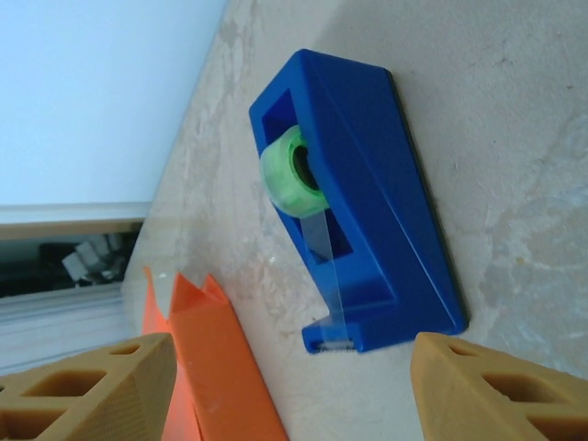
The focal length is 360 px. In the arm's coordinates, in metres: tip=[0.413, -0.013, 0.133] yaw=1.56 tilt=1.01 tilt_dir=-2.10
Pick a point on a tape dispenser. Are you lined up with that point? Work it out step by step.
Tape dispenser: pixel (367, 220)
Where the gripper would land if it went straight down: (509, 287)
Offset right in the image ≈ -0.039 m
Offset up in the image ≈ 0.031 m
Image right, in the arm's axes = (cos(yaw), sin(yaw)) = (cos(1.56), sin(1.56)) = (0.011, 1.000)
Image up, in the arm's axes = (-sin(yaw), cos(yaw)) = (-1.000, 0.011)
Move = offset right * image right + offset up * image up = -0.039 * (0.011, 1.000) + 0.031 * (-1.000, 0.011) = (-0.031, -0.039) m
New position = tip + move = (0.413, -0.013) + (-0.031, -0.039) = (0.382, -0.052) m
Length of the move = sqrt((-0.031)^2 + (-0.039)^2) = 0.050 m
Lined up (within 0.02 m)? 0.050 >= 0.02, so no
